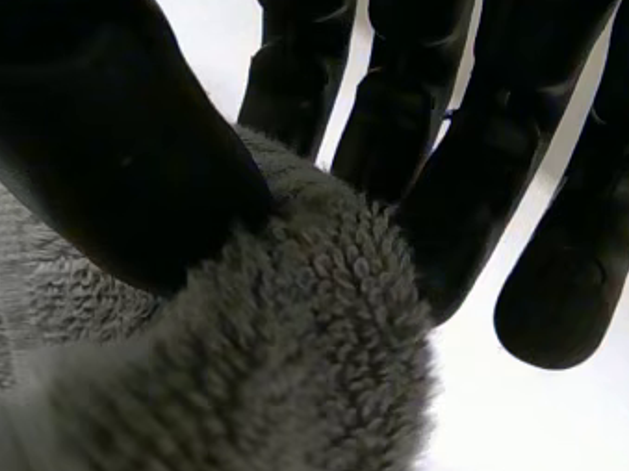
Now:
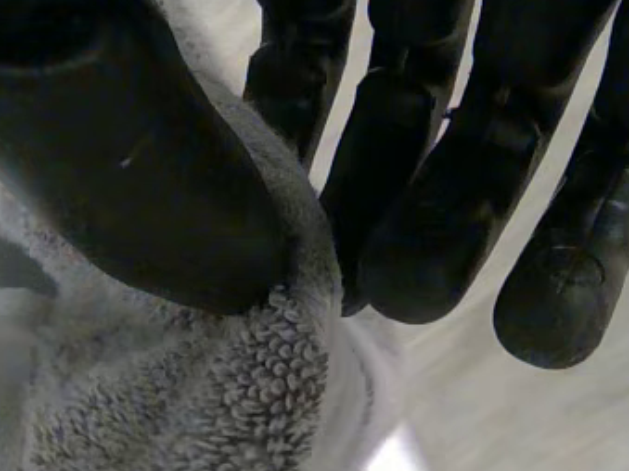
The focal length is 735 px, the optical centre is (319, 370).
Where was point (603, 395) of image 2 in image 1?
out of view
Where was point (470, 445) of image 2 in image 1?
out of view
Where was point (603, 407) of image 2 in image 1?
out of view
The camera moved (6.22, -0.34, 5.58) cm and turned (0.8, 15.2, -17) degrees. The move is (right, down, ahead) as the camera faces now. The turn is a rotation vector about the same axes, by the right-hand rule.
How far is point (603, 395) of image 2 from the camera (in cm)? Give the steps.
In image 1: out of view, so can't triangulate
Depth ≈ 53.4 cm
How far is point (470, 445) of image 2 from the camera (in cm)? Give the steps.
In image 1: out of view, so can't triangulate
Depth ≈ 58.9 cm
